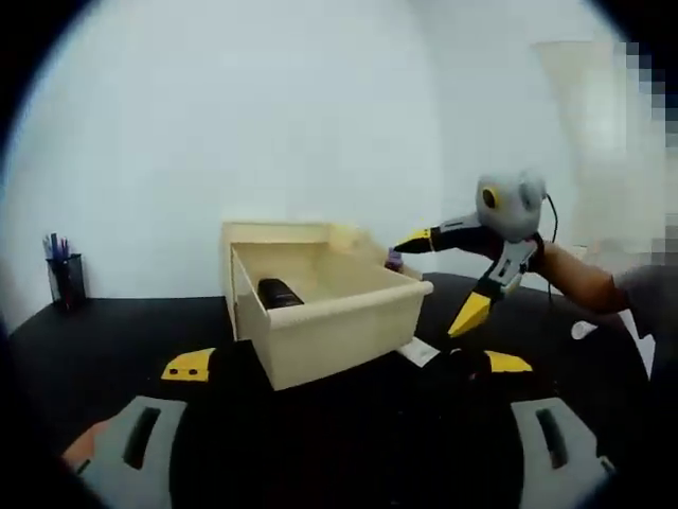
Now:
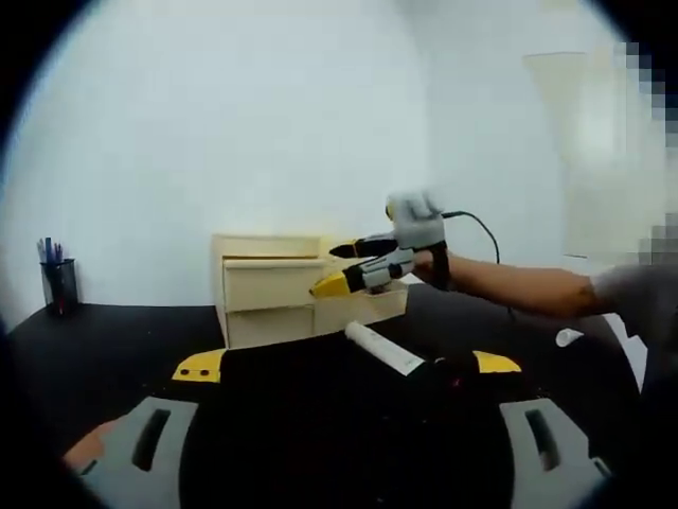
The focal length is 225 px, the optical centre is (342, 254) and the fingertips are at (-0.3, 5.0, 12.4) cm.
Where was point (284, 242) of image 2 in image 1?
[295, 228]
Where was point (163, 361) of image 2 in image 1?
[158, 358]
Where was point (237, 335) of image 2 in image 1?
[246, 326]
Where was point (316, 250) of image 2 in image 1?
[327, 236]
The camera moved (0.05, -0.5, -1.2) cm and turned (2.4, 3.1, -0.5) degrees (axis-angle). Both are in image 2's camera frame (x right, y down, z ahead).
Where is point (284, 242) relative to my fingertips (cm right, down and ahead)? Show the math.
Same point in image 1: (295, 228)
Lens distortion: small
With the camera's turn undone = (295, 228) rotated by (-2.4, -3.1, 0.5) degrees = (283, 237)
Shift in y = 237 − 242 = -5 px, too small to triangulate
Estimated depth ≈ 27.9 cm
Right of the camera ≈ -7.4 cm
Down from the camera ≈ -1.6 cm
Offset = (right, down, depth) − fingertips = (-7.4, -1.6, 27.9) − (-0.3, 5.0, 12.4) = (-7.1, -6.6, 15.5) cm
Between the fingers? no
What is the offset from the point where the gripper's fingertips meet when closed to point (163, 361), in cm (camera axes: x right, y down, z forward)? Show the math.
Same point in image 1: (158, 358)
Lens distortion: too large to triangulate
Estimated depth ≈ 17.7 cm
Right of the camera ≈ -20.9 cm
Down from the camera ≈ 12.4 cm
Offset = (right, down, depth) − fingertips = (-20.9, 12.4, 17.7) − (-0.3, 5.0, 12.4) = (-20.6, 7.4, 5.3) cm
Between the fingers? no
